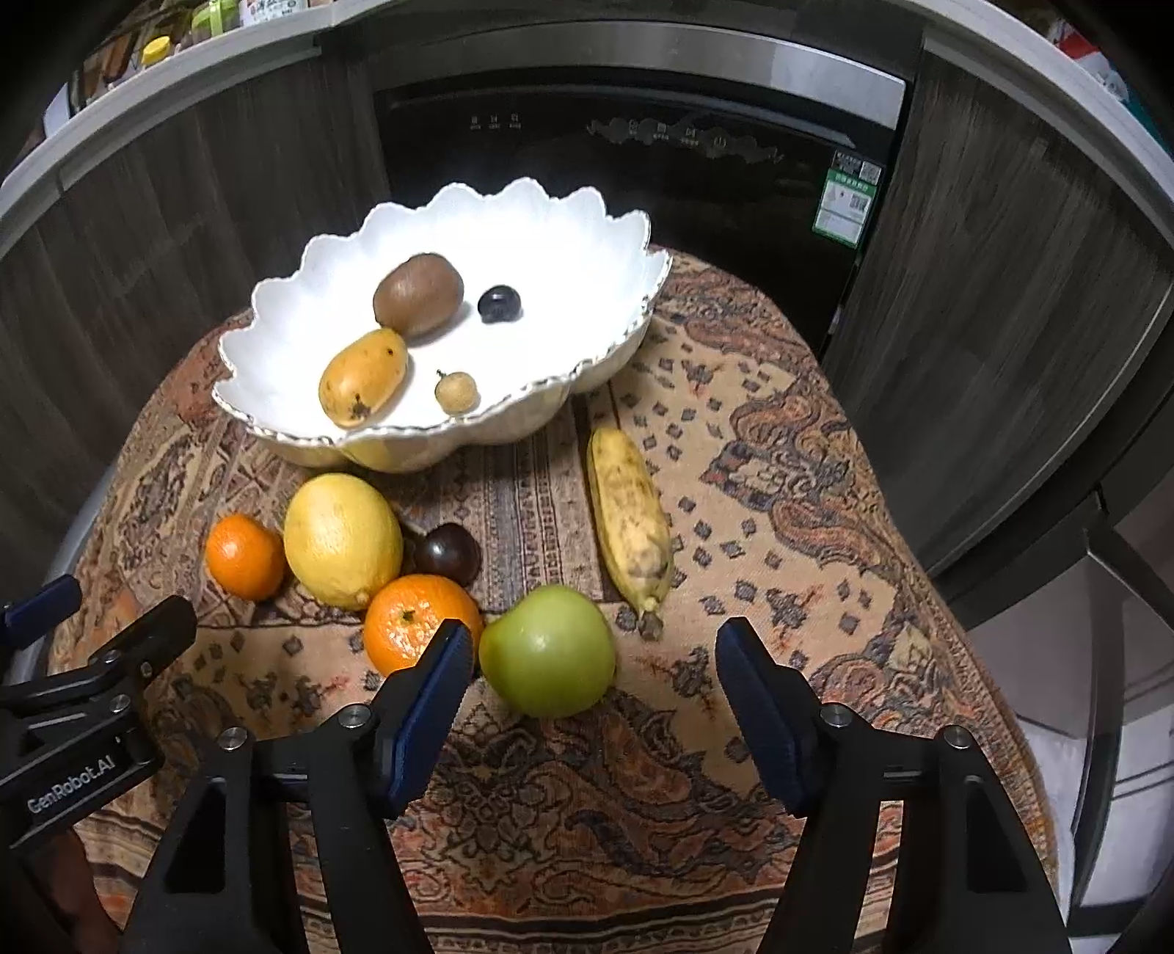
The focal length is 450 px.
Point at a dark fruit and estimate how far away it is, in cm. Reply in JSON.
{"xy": [450, 551], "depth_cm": 18.5}
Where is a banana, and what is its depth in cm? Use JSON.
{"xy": [629, 518], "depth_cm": 18.7}
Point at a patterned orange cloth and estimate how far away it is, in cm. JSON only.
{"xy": [621, 826], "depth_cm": 14.0}
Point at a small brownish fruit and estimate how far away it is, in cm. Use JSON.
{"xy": [422, 293], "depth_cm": 25.0}
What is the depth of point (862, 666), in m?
0.170
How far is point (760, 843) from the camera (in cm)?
13.2
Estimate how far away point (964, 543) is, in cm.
48.7
